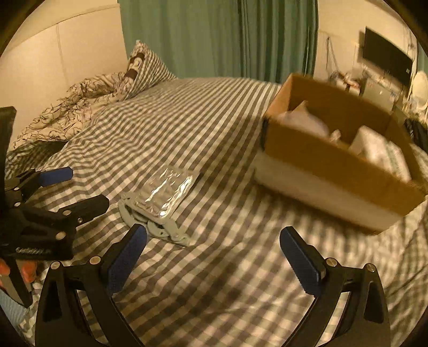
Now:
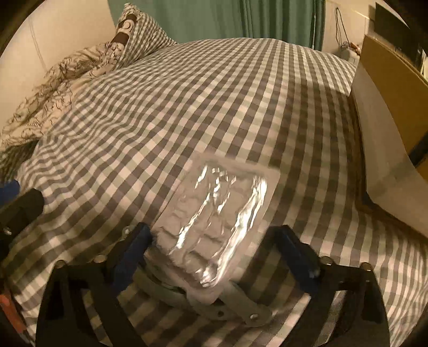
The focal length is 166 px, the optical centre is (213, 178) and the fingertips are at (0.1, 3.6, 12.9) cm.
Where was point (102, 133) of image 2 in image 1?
[116, 145]
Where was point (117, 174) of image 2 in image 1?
[125, 166]
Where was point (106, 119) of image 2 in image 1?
[119, 136]
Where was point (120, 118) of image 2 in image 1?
[128, 137]
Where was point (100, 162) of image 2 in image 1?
[115, 160]
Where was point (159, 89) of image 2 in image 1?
[154, 121]
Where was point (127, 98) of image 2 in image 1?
[134, 124]
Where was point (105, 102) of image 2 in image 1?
[118, 125]
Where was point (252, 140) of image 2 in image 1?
[198, 154]
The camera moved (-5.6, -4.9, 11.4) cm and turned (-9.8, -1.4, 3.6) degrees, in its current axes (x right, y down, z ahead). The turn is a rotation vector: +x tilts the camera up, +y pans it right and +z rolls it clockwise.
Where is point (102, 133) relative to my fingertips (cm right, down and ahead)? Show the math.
Same point in image 1: (116, 145)
Lens distortion: large, but it has little effect on this depth
With the camera's turn undone = (116, 145) rotated by (9.8, 1.4, -3.6) degrees = (114, 121)
Parallax in x = 114 − 102 = 12 px
Pixels from centre = 114 − 213 = -99 px
Depth = (focal length × move right − pixels from centre × move ahead) / parallax = (166 × (-5.6) − (-99) × 11.4) / 12 = (-929.6 − (-1128.6)) / 12 = 199 / 12 = 16.6 cm
Right of the camera ≈ -13.7 cm
Down from the camera ≈ -5.6 cm
Offset = (right, down, depth) − fingertips = (-13.7, -5.6, 16.6) − (0.1, 3.6, 12.9) = (-13.8, -9.2, 3.7) cm
Is that point where the fingertips would close? no
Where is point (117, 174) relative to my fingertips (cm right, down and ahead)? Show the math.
Same point in image 1: (125, 166)
Lens distortion: large, but it has little effect on this depth
With the camera's turn undone = (125, 166) rotated by (9.8, 1.4, -3.6) degrees = (127, 143)
Parallax in y = 143 − 174 = -31 px
Pixels from centre = 143 − 178 = -35 px
Depth = (focal length × move down − pixels from centre × move ahead) / parallax = (166 × (-4.9) − (-35) × 11.4) / (-31) = (-813.4 − (-399)) / (-31) = -414.4 / (-31) = 13.4 cm
Right of the camera ≈ -8.9 cm
Down from the camera ≈ -0.4 cm
Offset = (right, down, depth) − fingertips = (-8.9, -0.4, 13.4) − (0.1, 3.6, 12.9) = (-9.0, -4.0, 0.5) cm
Is that point where the fingertips would close? no
